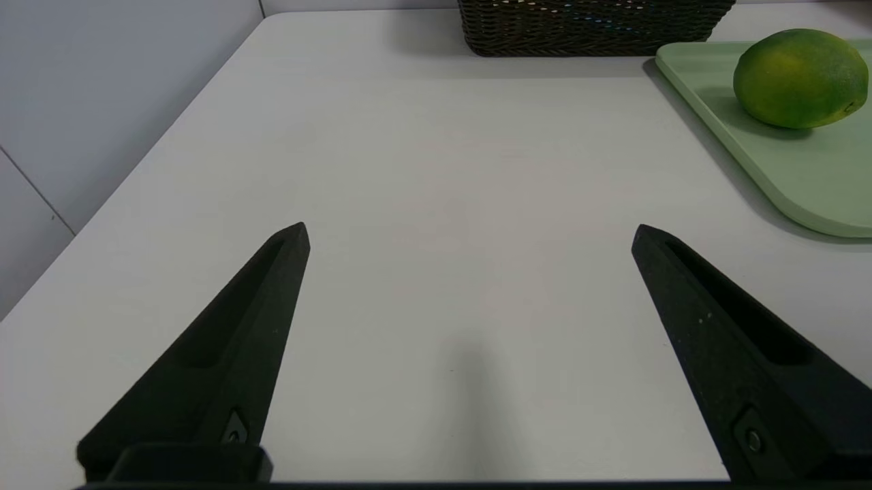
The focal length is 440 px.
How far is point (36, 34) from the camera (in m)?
0.26
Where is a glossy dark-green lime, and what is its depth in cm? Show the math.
Position in the image: (800, 79)
Opposite edges: (801, 28), (801, 129)
Span in the image = 129 - 28 = 101 px
Real span ~ 6.9 cm
Distance = focal length * real span / span in the image = 440 * 6.9 / 101 = 30.1 cm
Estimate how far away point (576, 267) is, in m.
0.24
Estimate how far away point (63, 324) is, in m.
0.22
